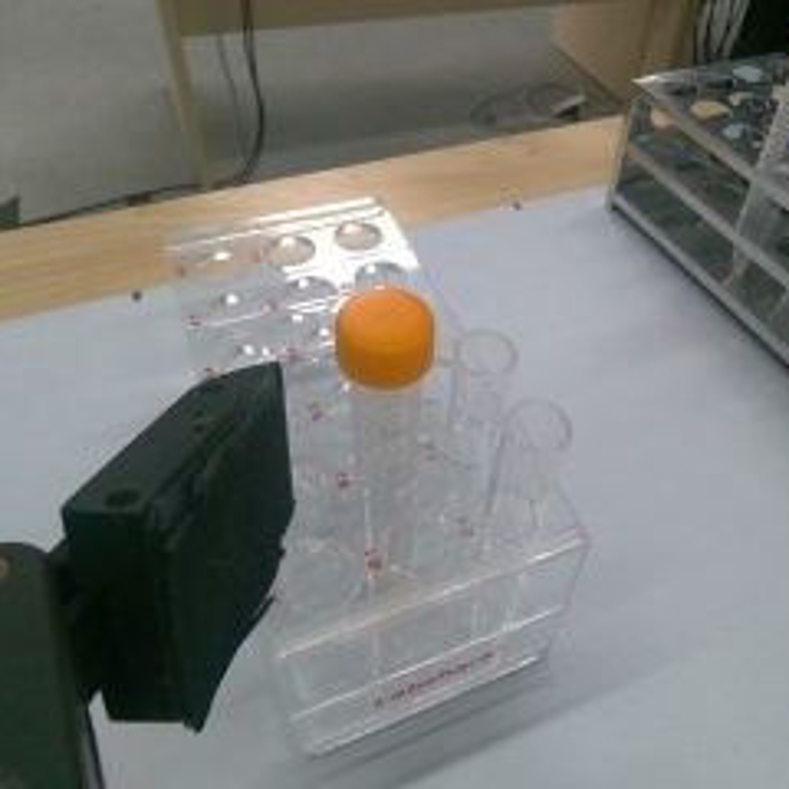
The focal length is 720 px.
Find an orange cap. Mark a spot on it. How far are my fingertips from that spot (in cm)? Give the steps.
Where the fingertips would meet: pixel (546, 407), depth ≈ 11.2 cm
Orange cap: pixel (382, 317), depth ≈ 14.9 cm
Ahead = object depth - fingertip depth = 14.9 - 11.2 = 3.7 cm
Right of the fingertips ≈ -3.1 cm
Down from the fingertips ≈ -1.8 cm
Distance = √(ahead² + right² + down²) = √(3.7² + (-3.1)² + (-1.8)²) = 5.2 cm
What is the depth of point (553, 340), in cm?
32.6
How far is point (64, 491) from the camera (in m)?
0.25
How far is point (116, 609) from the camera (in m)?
0.07
